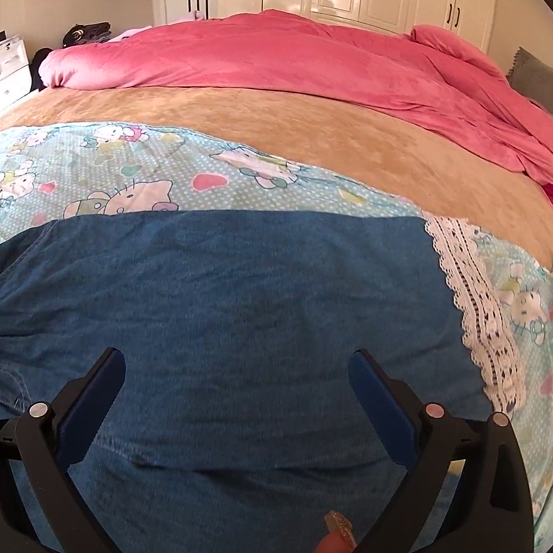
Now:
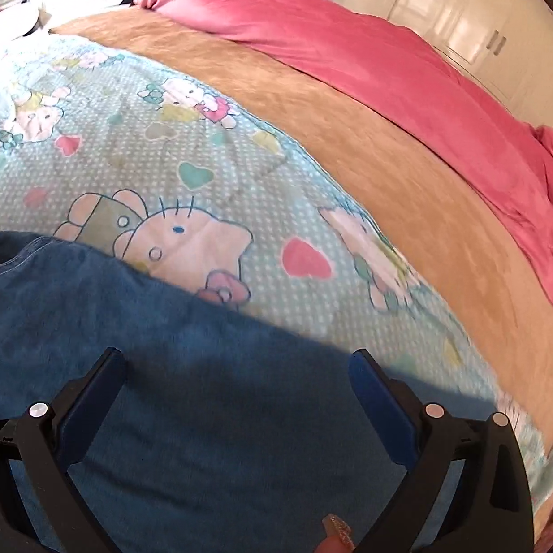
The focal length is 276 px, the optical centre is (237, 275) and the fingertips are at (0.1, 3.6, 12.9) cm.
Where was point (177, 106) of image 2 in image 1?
[108, 142]
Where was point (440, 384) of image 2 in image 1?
[346, 214]
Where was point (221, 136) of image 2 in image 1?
[141, 146]
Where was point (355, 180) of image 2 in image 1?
[237, 134]
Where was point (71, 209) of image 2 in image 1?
[64, 213]
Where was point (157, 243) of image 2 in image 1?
[120, 205]
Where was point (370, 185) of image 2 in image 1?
[250, 132]
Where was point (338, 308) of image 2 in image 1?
[236, 194]
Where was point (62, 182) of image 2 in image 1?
[52, 205]
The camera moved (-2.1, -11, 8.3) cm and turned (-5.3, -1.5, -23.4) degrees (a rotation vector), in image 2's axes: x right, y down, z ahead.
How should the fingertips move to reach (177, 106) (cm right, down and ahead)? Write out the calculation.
Same point in image 1: (108, 142)
Lens distortion: too large to triangulate
Estimated depth ≈ 22.6 cm
Right of the camera ≈ -5.8 cm
Down from the camera ≈ -16.3 cm
Offset = (right, down, depth) - fingertips = (-5.8, -16.3, 22.6) - (0.1, 3.6, 12.9) = (-5.9, -19.9, 9.7) cm
Is that point where the fingertips would close? no
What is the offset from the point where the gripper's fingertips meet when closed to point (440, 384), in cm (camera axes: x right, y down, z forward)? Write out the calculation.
Same point in image 1: (346, 214)
Lens distortion: too large to triangulate
Estimated depth ≈ 14.9 cm
Right of the camera ≈ 14.9 cm
Down from the camera ≈ 8.0 cm
Offset = (right, down, depth) - fingertips = (14.9, 8.0, 14.9) - (0.1, 3.6, 12.9) = (14.8, 4.4, 2.0) cm
Is that point where the fingertips would close? no
